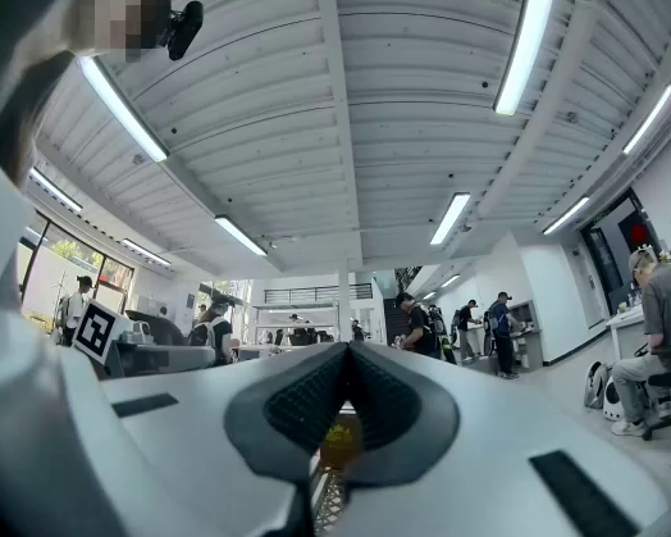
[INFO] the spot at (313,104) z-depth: 132 cm
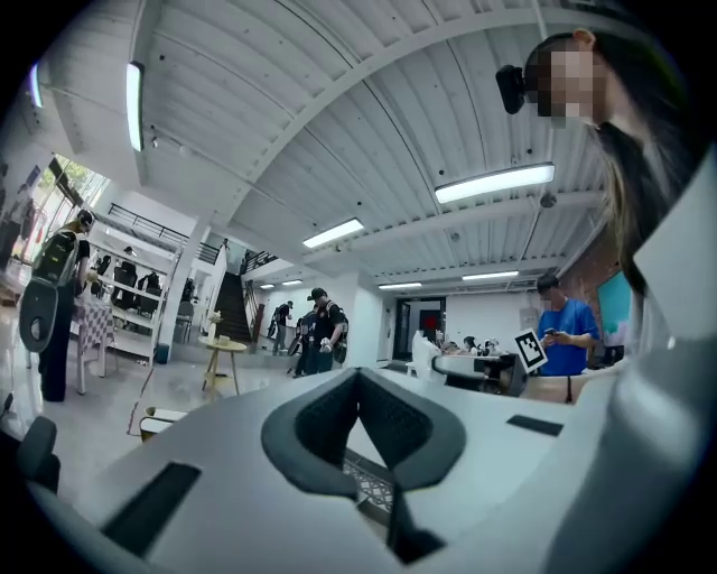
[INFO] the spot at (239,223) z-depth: 295 cm
